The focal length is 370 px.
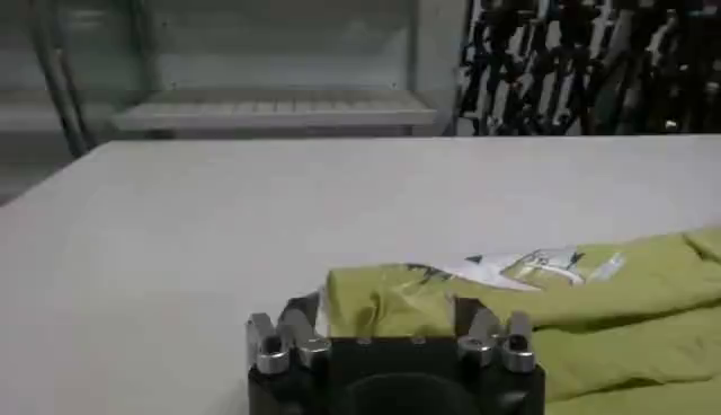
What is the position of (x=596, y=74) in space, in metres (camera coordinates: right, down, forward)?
(0.928, -0.541, 1.457)

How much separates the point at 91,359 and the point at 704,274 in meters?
0.481

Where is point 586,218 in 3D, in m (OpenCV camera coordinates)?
(0.259, 0.007, 0.425)

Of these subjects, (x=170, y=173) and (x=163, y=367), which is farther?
(x=170, y=173)

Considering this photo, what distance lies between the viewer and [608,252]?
0.356 metres

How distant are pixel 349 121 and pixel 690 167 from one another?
30.14 inches

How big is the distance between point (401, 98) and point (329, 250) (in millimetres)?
1006

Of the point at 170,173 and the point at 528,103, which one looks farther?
the point at 528,103

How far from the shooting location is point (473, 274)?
0.310m

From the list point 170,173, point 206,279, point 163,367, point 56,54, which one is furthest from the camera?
point 56,54

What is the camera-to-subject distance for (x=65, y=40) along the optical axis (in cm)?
83.2

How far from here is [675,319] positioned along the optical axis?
0.281 meters

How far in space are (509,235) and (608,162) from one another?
337mm

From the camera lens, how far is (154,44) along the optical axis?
4.050 ft

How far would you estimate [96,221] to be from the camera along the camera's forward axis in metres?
0.387

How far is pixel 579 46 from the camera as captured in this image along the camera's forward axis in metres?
1.270

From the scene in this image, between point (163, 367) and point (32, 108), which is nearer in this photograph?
point (163, 367)

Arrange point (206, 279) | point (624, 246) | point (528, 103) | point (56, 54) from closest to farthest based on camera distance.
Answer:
point (206, 279), point (624, 246), point (56, 54), point (528, 103)

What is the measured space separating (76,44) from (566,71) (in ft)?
4.729

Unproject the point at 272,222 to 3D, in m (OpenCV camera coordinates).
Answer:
(-0.095, 0.011, 0.395)

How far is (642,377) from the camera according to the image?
22.8 cm

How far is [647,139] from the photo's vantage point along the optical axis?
722 mm

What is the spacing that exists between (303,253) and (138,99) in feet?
3.663
